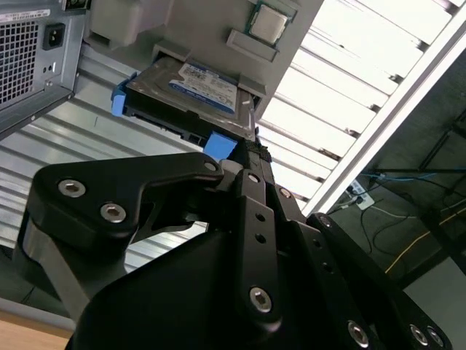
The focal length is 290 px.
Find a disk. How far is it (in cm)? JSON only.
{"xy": [190, 90], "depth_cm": 24.2}
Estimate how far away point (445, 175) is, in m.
1.28
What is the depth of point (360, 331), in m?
0.07
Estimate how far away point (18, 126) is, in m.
0.27
